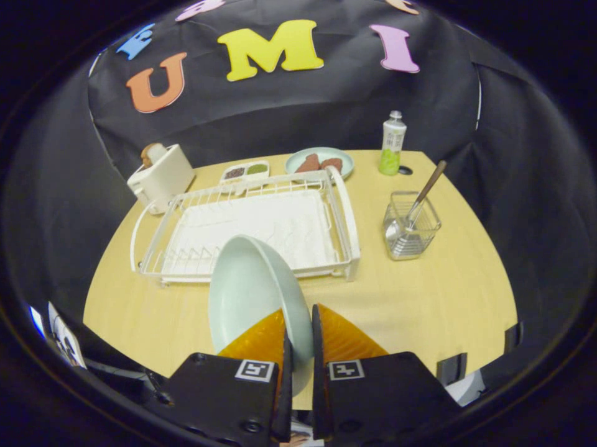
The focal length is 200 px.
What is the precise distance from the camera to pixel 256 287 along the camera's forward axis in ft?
0.699

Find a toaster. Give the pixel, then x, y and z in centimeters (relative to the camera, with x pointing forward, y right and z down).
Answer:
(161, 177), at (45.2, -38.5, -15.2)

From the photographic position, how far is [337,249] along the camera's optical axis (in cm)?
36.0

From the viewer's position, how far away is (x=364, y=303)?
11.17 inches

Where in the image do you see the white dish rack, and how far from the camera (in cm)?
(250, 226), 42.9 cm

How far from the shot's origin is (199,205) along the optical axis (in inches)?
19.97

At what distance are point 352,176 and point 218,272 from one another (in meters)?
0.452

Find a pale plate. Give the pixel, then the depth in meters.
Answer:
(250, 291), 0.217 meters

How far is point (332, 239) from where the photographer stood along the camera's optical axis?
0.376 meters

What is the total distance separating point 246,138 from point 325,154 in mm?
323

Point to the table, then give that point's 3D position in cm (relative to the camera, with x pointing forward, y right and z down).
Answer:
(448,291), at (26.0, 26.7, 13.7)

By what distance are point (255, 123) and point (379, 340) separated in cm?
80.5

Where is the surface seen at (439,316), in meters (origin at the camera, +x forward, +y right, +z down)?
(0.232, 0.231, 0.176)

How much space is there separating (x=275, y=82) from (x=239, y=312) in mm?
751

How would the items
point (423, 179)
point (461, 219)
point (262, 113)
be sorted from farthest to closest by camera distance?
point (262, 113) → point (423, 179) → point (461, 219)

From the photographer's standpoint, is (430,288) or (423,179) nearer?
(430,288)

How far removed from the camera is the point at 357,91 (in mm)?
533

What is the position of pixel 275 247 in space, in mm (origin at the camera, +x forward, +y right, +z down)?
(377, -44, 52)

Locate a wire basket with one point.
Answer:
(411, 232)

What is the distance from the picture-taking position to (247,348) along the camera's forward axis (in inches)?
3.37

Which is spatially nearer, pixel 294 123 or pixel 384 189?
pixel 384 189

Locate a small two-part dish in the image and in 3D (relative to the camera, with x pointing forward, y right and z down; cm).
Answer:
[245, 171], at (63.0, -17.7, -20.1)

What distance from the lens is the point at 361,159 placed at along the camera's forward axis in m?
0.602
